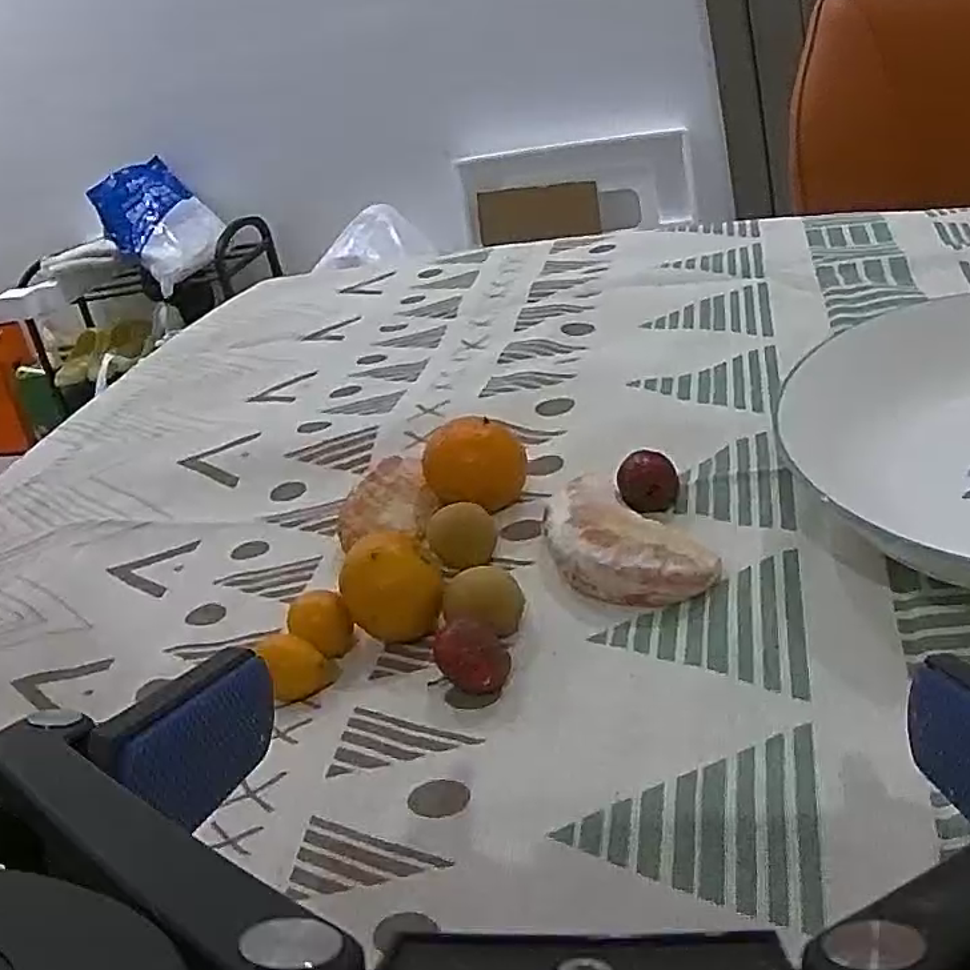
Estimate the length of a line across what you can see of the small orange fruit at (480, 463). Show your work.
True size ~ 4.2 cm
Opposite edges: (424, 451), (525, 473)
Apparent size = sqrt((525 - 424)**2 + (473 - 451)**2) = 103 px
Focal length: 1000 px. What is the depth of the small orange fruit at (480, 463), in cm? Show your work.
Distance from the camera = focal length * true size / apparent size = 1000 * 4.2 / 103 = 40.8 cm
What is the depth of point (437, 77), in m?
1.850
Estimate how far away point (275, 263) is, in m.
2.087
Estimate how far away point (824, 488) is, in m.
0.329
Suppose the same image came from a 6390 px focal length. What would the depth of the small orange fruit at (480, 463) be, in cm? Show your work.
Distance from the camera = focal length * true size / apparent size = 6390 * 4.2 / 103 = 260.6 cm
